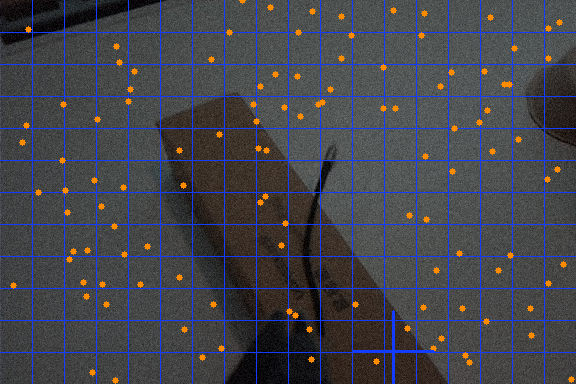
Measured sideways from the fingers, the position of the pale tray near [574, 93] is 9 inches right.
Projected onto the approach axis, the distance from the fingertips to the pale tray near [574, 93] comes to 14 inches.
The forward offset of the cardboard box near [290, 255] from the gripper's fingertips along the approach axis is 6 inches.
